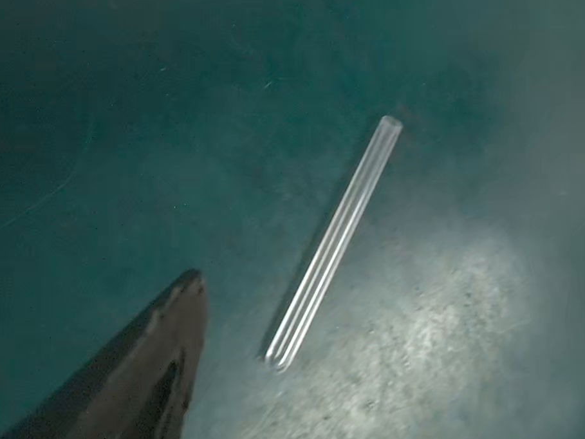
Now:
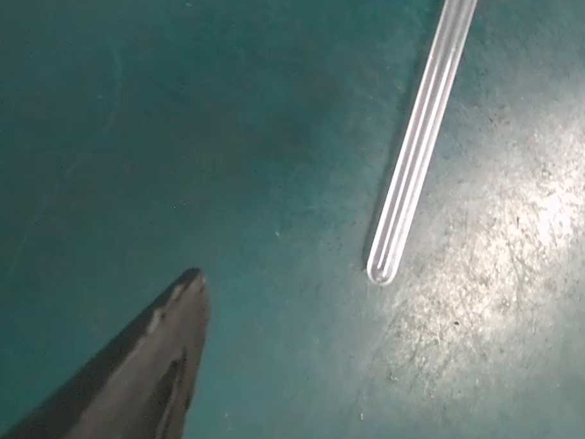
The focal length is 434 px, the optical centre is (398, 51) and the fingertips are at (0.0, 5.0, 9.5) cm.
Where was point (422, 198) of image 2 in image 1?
[325, 296]
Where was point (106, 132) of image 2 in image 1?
[60, 190]
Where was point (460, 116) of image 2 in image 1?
[362, 232]
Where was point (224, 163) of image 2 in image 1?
[160, 237]
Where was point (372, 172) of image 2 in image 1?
[284, 267]
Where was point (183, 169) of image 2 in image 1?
[121, 236]
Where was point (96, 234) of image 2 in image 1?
[19, 285]
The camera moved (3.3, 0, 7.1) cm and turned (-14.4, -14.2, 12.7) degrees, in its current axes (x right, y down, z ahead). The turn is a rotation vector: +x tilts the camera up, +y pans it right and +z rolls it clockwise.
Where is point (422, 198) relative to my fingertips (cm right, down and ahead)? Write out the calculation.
Match in image 1: (325, 296)
Lens distortion: small, but non-square pixels can throw off triangulation
Depth ≈ 21.7 cm
Right of the camera ≈ 1.2 cm
Down from the camera ≈ 6.9 cm
Offset = (right, down, depth) - fingertips = (1.2, 6.9, 21.7) - (0.0, 5.0, 9.5) = (1.2, 1.9, 12.2) cm
Is that point where the fingertips would close? no
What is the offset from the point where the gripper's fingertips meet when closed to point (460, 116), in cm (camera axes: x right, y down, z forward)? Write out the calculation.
Match in image 1: (362, 232)
Lens distortion: small, but non-square pixels can throw off triangulation
Depth ≈ 22.5 cm
Right of the camera ≈ 3.2 cm
Down from the camera ≈ 3.2 cm
Offset = (right, down, depth) - fingertips = (3.2, 3.2, 22.5) - (0.0, 5.0, 9.5) = (3.2, -1.8, 13.0) cm
Is that point where the fingertips would close? no
